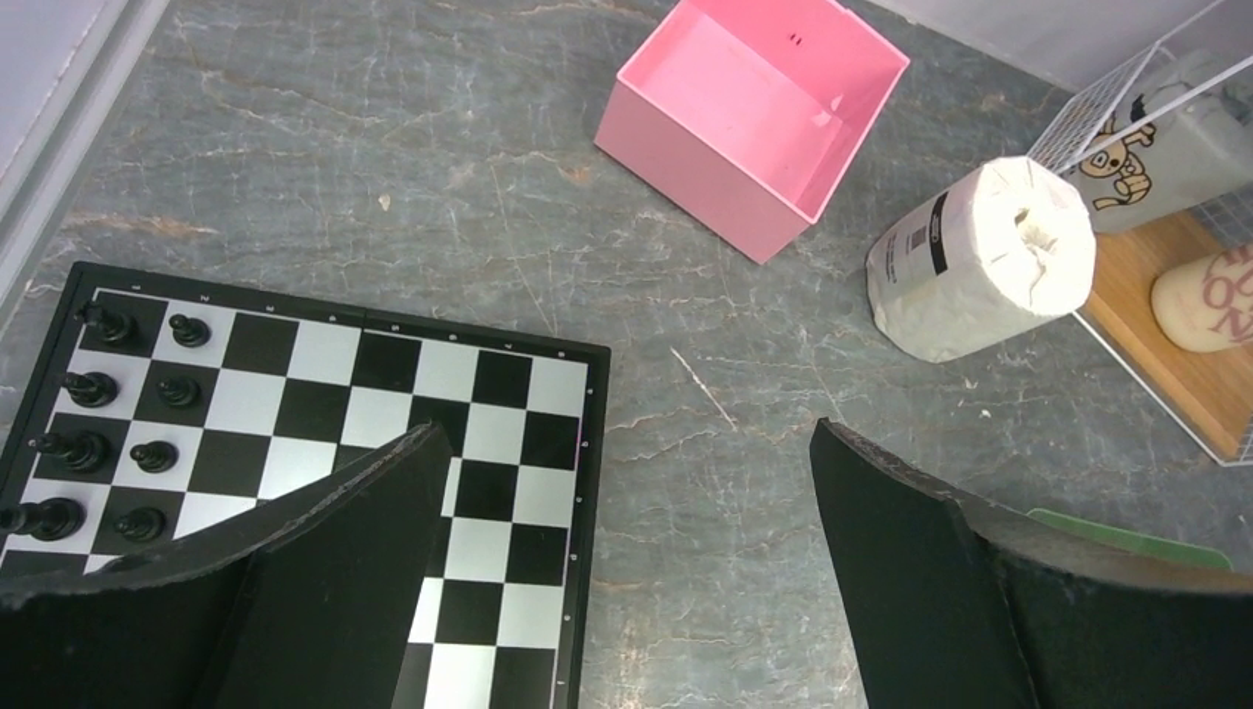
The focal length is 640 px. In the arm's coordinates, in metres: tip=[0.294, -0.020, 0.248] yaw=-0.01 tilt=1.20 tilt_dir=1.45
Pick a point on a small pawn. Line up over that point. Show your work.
Small pawn: pixel (154, 457)
Where the gripper would land: (519, 505)
Offset right in the image ≈ -0.174 m
Offset up in the image ≈ 0.016 m
Image right, in the arm's axes = (cos(yaw), sin(yaw)) = (cos(-0.01), sin(-0.01)) = (1.000, -0.010)
Image up, in the arm's axes = (-sin(yaw), cos(yaw)) = (0.010, 1.000)
Move = offset right * image right + offset up * image up = -0.174 * (1.000, -0.010) + 0.016 * (0.010, 1.000) = (-0.174, 0.018) m
Target = tip + move = (0.294, -0.020) + (-0.174, 0.018) = (0.120, -0.002) m
Length of the move = sqrt((-0.174)^2 + 0.018^2) = 0.175 m
Lined up to begin with (within 0.02 m)? 0.175 >= 0.02, so no
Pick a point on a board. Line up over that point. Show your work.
Board: pixel (319, 375)
Where the gripper would land: (519, 505)
Offset right in the image ≈ -0.111 m
Offset up in the image ≈ 0.065 m
Image right, in the arm's axes = (cos(yaw), sin(yaw)) = (cos(-0.01), sin(-0.01)) = (1.000, -0.010)
Image up, in the arm's axes = (-sin(yaw), cos(yaw)) = (0.010, 1.000)
Move = offset right * image right + offset up * image up = -0.111 * (1.000, -0.010) + 0.065 * (0.010, 1.000) = (-0.110, 0.066) m
Target = tip + move = (0.294, -0.020) + (-0.110, 0.066) = (0.184, 0.046) m
Length of the move = sqrt((-0.110)^2 + 0.066^2) = 0.128 m
Lined up to begin with (within 0.02 m)? 0.128 >= 0.02, so no
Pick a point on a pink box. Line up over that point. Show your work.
Pink box: pixel (754, 84)
Where the gripper would land: (519, 505)
Offset right in the image ≈ 0.164 m
Offset up in the image ≈ 0.325 m
Image right, in the arm's axes = (cos(yaw), sin(yaw)) = (cos(-0.01), sin(-0.01)) = (1.000, -0.010)
Image up, in the arm's axes = (-sin(yaw), cos(yaw)) = (0.010, 1.000)
Move = offset right * image right + offset up * image up = 0.164 * (1.000, -0.010) + 0.325 * (0.010, 1.000) = (0.167, 0.323) m
Target = tip + move = (0.294, -0.020) + (0.167, 0.323) = (0.461, 0.303) m
Length of the move = sqrt(0.167^2 + 0.323^2) = 0.364 m
Lined up to begin with (within 0.02 m)? 0.364 >= 0.02, so no
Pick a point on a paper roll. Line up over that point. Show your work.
Paper roll: pixel (980, 265)
Where the gripper would land: (519, 505)
Offset right in the image ≈ 0.255 m
Offset up in the image ≈ 0.140 m
Image right, in the arm's axes = (cos(yaw), sin(yaw)) = (cos(-0.01), sin(-0.01)) = (1.000, -0.010)
Image up, in the arm's axes = (-sin(yaw), cos(yaw)) = (0.010, 1.000)
Move = offset right * image right + offset up * image up = 0.255 * (1.000, -0.010) + 0.140 * (0.010, 1.000) = (0.256, 0.137) m
Target = tip + move = (0.294, -0.020) + (0.256, 0.137) = (0.550, 0.117) m
Length of the move = sqrt(0.256^2 + 0.137^2) = 0.290 m
Lined up to begin with (within 0.02 m)? 0.290 >= 0.02, so no
